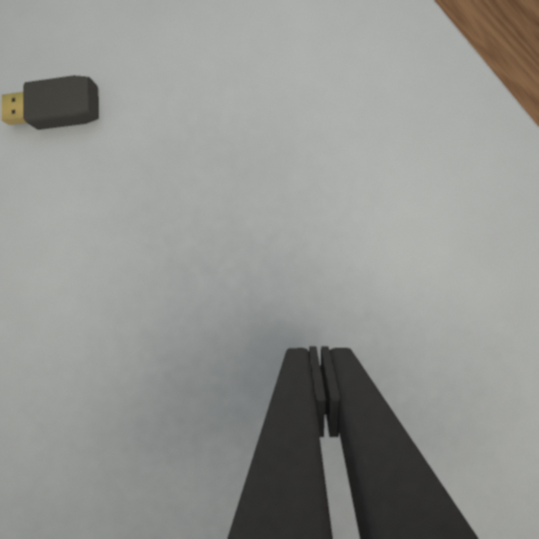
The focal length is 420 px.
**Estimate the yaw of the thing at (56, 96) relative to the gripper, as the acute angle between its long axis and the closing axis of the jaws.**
4 deg

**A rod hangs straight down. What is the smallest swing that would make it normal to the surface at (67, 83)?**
1 deg

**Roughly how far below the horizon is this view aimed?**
81 deg

